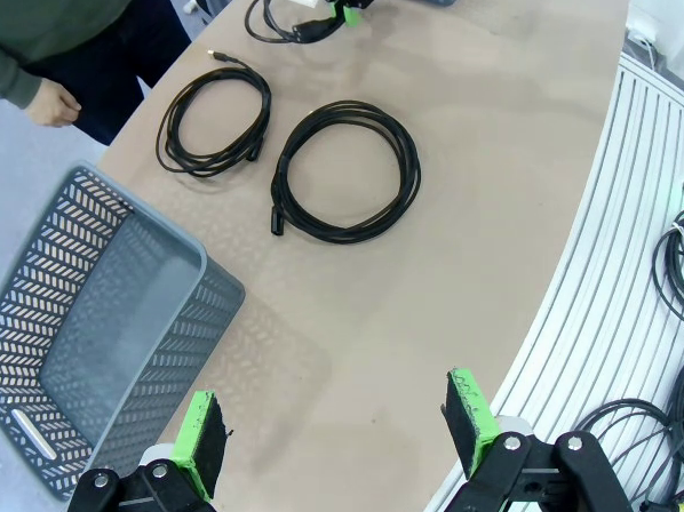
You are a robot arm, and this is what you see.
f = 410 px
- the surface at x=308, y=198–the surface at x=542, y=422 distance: 44.6 centimeters
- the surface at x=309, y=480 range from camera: 38.2 centimeters
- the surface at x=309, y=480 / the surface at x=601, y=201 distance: 59.1 centimeters
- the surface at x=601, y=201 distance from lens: 57.7 centimeters
